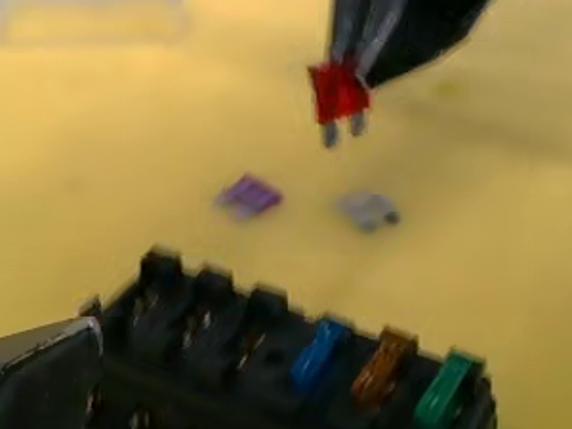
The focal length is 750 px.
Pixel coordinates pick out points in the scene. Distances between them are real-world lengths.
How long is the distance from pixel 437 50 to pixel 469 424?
0.088 m

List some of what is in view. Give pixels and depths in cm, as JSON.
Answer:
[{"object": "fuse box", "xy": [296, 412], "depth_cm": 14.9}]

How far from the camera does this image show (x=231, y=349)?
0.163 metres

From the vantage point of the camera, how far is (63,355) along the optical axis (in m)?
0.088

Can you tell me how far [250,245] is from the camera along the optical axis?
0.254 metres

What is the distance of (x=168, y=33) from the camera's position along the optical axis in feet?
1.313

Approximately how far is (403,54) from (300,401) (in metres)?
0.082

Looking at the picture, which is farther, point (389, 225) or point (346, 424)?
point (389, 225)

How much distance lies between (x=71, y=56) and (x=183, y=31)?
2.36 inches

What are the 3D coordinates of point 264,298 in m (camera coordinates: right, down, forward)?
(-0.005, 0.019, 0.173)

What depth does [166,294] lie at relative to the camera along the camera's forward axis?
17.7cm

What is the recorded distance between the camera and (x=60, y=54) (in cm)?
38.3

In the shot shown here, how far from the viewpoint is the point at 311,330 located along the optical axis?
0.547 ft

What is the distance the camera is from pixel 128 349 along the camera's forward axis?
165 mm

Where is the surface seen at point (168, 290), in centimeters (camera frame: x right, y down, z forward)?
(-2.8, 1.8, 17.8)

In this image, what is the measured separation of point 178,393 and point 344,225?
0.117 metres
